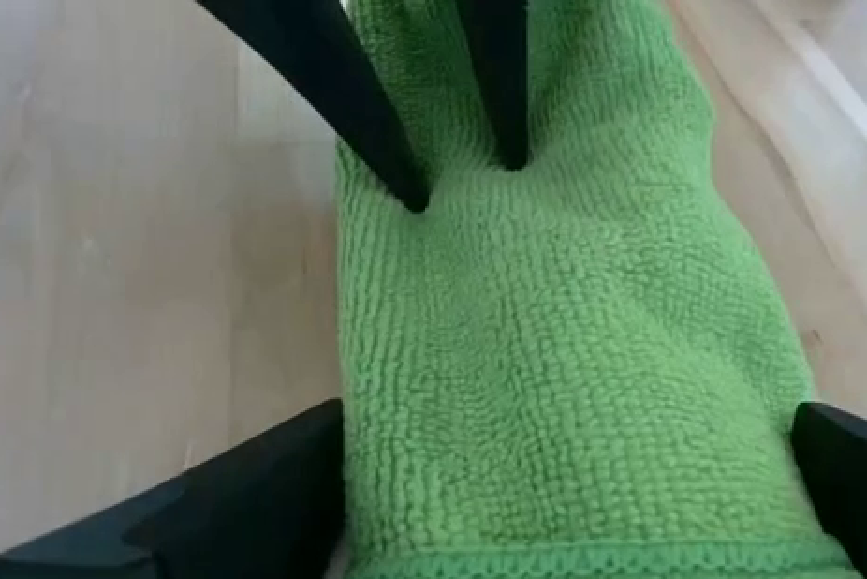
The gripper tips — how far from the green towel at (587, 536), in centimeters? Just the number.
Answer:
2.8
